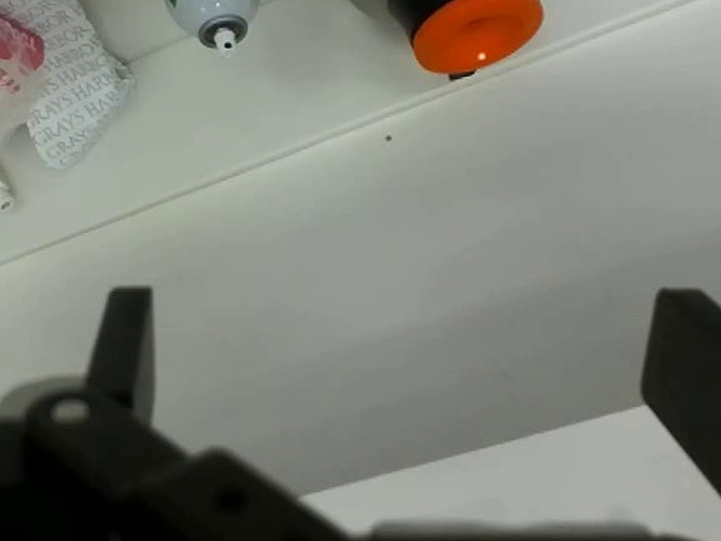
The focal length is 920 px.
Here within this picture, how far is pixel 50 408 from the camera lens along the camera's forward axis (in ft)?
0.365

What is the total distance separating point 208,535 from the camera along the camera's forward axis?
0.086m

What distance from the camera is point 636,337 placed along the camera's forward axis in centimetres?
68.8

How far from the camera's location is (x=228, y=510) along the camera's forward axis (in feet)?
0.297

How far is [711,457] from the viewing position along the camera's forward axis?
0.150 metres
